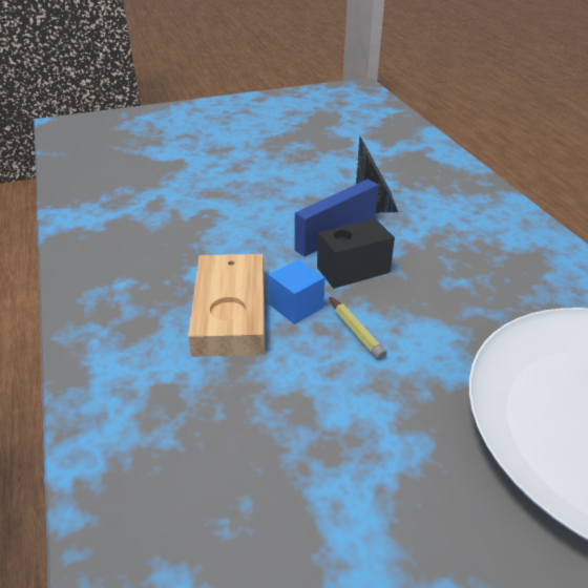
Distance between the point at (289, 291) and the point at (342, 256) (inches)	2.6
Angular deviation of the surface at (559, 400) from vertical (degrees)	90
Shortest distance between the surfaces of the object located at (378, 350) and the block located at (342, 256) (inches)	0.6
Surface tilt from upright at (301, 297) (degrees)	1
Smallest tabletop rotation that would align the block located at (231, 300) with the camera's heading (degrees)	3
